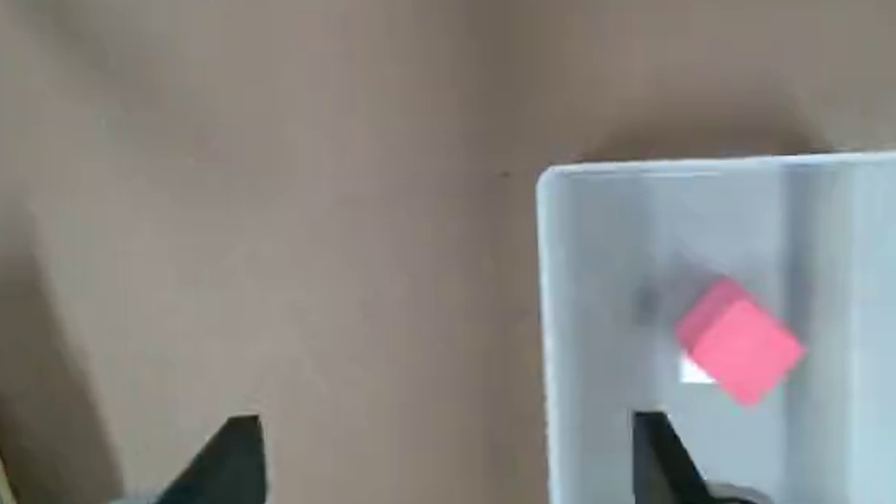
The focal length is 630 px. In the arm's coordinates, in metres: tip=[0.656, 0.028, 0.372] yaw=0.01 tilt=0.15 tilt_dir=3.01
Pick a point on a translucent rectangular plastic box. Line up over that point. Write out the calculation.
Translucent rectangular plastic box: at (830, 235)
Where the gripper would land: (543, 222)
Offset right in the picture ≈ 0.218 m
Offset up in the picture ≈ -0.007 m
Picture right, in the arm's axes = (cos(yaw), sin(yaw)) = (cos(0.01), sin(0.01)) = (1.000, 0.010)
Picture up, in the arm's axes = (-sin(yaw), cos(yaw)) = (-0.010, 1.000)
Move = offset right * picture right + offset up * picture up = 0.218 * (1.000, 0.010) + (-0.007) * (-0.010, 1.000) = (0.218, -0.005) m
Goal = tip + move = (0.656, 0.028) + (0.218, -0.005) = (0.874, 0.023) m
Length of the move = sqrt(0.218^2 + (-0.005)^2) = 0.218 m
Lined up to begin with (within 0.02 m)? 0.218 >= 0.02, so no
